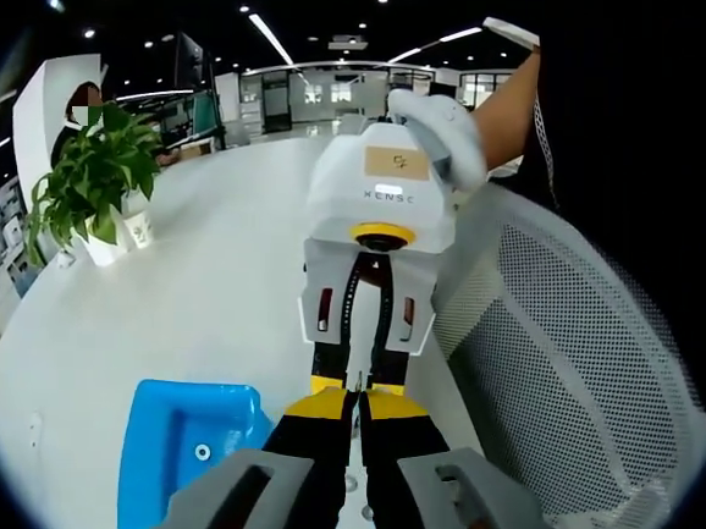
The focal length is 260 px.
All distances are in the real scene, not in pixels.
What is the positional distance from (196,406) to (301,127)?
19.540 ft

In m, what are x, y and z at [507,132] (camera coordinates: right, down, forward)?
(0.159, -0.139, 0.207)

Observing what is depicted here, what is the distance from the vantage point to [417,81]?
4.740 m

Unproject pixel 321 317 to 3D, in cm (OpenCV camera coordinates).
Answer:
(-1.9, 3.2, 15.4)

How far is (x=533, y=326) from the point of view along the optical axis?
0.194m

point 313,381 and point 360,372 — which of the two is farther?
point 360,372

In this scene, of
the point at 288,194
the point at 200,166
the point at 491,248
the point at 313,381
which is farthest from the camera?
the point at 200,166

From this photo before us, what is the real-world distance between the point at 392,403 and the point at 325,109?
20.216ft

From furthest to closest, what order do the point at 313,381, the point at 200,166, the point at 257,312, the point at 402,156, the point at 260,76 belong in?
the point at 260,76, the point at 200,166, the point at 257,312, the point at 313,381, the point at 402,156

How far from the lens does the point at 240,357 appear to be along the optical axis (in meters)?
0.241

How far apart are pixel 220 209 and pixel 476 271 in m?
0.564

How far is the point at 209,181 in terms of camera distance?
2.586 ft

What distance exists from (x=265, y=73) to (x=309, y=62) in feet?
3.309

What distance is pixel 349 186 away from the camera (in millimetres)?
99

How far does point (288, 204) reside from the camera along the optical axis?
0.556m

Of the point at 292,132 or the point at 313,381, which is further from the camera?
the point at 292,132

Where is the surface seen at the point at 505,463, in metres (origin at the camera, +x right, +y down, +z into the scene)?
(0.138, 0.178, 0.149)

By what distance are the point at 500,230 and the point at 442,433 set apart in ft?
0.680

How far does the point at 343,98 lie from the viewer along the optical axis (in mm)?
4957

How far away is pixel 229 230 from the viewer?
0.470 meters

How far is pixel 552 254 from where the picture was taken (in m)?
0.184

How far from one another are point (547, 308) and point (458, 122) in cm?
18.6

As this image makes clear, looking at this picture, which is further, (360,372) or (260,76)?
(260,76)
